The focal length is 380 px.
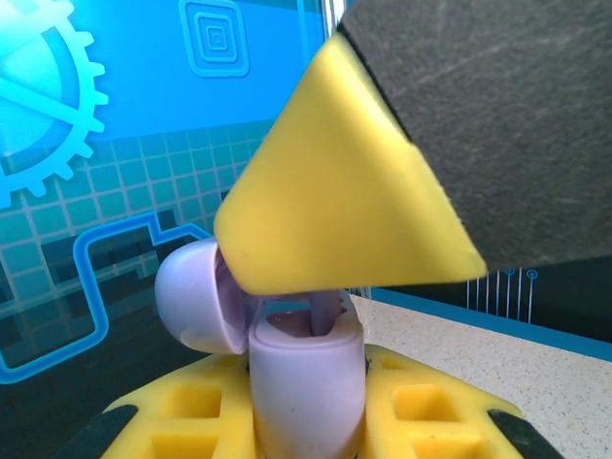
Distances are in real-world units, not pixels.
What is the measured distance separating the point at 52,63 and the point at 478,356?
28.21 inches

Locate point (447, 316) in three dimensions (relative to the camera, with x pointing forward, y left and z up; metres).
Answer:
(0.738, -0.276, -0.171)

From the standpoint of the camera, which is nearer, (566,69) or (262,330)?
(566,69)

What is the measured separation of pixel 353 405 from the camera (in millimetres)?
62

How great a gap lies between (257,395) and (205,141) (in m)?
0.579

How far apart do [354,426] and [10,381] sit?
21.09 inches

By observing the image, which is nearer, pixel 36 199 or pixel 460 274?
pixel 460 274

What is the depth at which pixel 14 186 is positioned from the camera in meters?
0.425

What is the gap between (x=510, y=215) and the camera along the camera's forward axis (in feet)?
0.139

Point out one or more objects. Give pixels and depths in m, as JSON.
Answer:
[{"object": "lavender earbud", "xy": [330, 311], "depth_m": 0.072}, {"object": "lavender charging case", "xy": [306, 385], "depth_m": 0.060}]

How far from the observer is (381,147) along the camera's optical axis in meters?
0.043

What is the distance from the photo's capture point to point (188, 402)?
0.070m

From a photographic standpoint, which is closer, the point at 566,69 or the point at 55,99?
the point at 566,69

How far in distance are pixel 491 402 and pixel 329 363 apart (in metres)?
0.028

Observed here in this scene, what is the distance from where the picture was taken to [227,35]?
0.606m

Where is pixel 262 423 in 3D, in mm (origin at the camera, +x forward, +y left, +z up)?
(64, 7, -33)

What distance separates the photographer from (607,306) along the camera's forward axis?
0.590 metres

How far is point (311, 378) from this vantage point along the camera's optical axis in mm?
60
